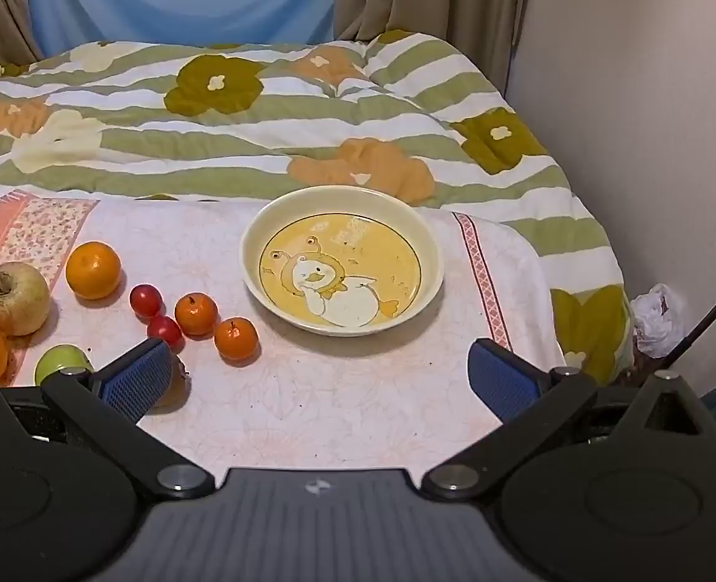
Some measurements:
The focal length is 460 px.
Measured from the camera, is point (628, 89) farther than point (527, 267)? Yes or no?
Yes.
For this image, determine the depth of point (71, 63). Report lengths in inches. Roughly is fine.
44 inches.
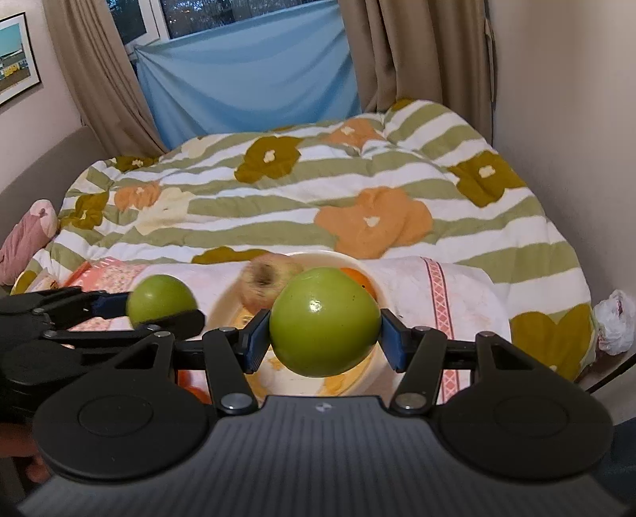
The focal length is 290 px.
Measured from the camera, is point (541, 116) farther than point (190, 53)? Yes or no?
No.
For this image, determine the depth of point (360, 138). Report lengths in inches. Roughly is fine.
40 inches.
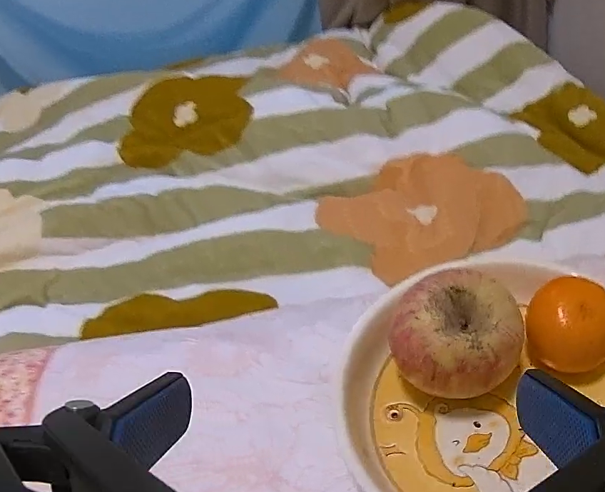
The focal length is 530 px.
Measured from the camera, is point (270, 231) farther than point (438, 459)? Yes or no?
Yes.
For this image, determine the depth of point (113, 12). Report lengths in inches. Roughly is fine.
51 inches.
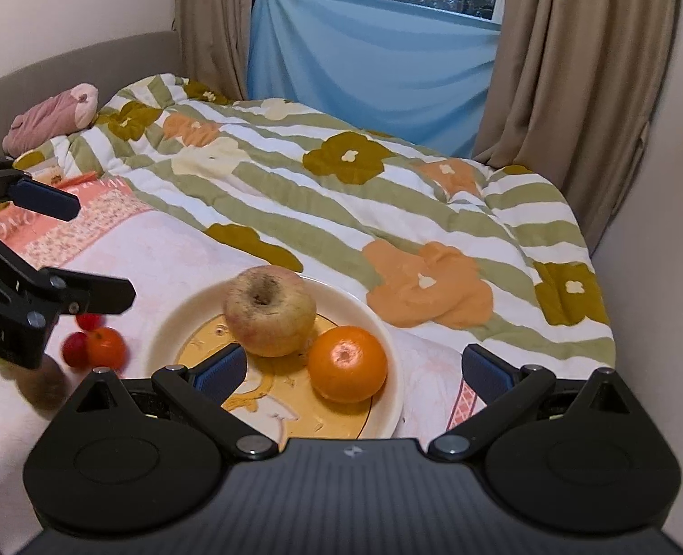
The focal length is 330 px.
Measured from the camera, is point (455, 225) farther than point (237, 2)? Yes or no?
No.
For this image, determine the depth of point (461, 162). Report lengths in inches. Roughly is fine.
42 inches.
